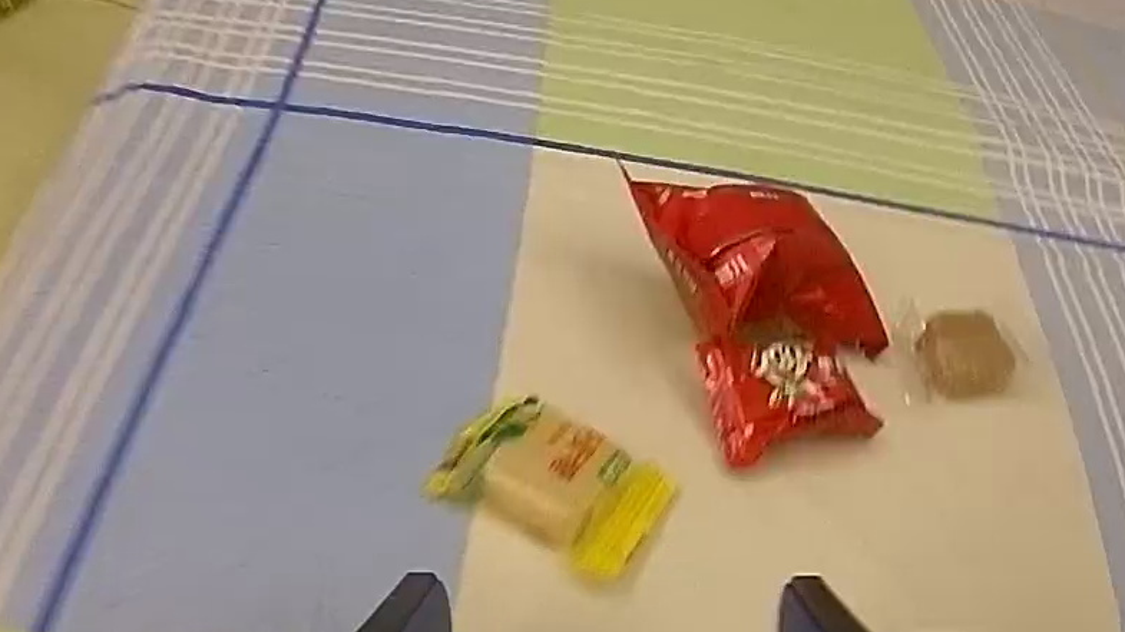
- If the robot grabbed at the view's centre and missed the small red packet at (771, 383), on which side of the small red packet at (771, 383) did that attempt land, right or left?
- Left.
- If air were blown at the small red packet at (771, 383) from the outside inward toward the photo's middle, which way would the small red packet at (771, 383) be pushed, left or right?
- Left.
